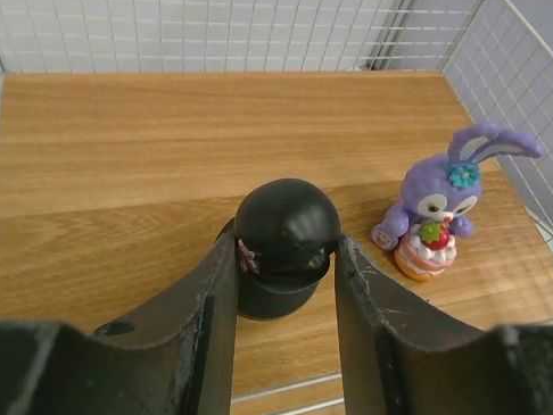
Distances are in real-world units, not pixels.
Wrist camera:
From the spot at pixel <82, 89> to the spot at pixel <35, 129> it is 36 mm.
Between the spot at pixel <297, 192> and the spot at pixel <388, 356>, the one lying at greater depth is the spot at pixel <297, 192>.
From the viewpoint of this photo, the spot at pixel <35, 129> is 232 mm away.
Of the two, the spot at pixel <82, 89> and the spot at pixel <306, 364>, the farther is the spot at pixel <82, 89>.
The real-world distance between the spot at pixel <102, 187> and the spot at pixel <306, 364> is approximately 128 mm.
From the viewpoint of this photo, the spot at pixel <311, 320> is 204 mm away.
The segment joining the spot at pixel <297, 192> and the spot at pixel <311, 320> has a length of 91 mm.
